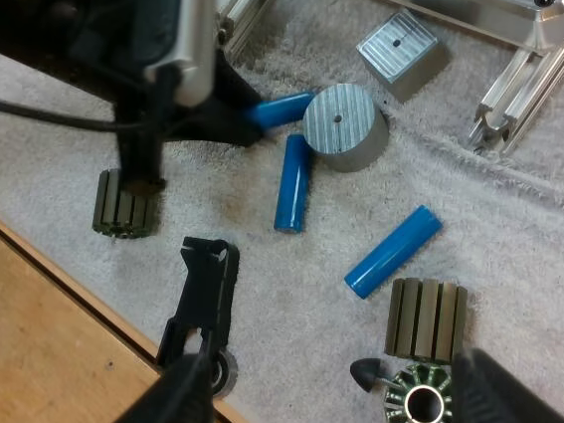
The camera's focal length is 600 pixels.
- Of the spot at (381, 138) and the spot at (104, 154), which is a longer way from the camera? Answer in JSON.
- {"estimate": "spot at (104, 154)"}
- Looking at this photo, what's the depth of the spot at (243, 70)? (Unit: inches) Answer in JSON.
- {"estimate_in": 18.3}
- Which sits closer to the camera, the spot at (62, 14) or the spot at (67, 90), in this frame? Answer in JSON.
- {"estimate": "spot at (62, 14)"}
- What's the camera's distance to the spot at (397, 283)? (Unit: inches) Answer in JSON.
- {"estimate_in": 12.9}
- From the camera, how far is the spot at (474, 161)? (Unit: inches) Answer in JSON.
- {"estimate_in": 14.1}
